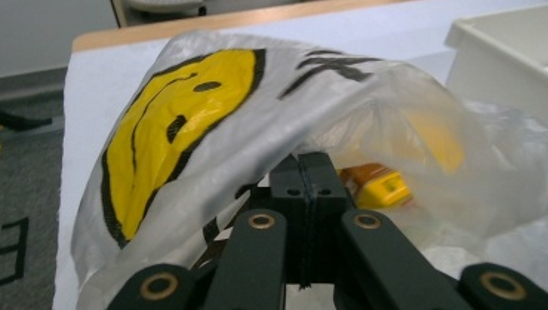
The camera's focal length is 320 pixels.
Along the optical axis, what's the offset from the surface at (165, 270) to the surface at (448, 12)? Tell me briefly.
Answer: Depth difference is 47.4 centimeters.
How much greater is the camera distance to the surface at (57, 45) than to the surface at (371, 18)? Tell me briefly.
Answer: Around 74.3 centimeters deeper.
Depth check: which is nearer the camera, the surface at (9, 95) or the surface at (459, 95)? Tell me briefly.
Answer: That's the surface at (459, 95).
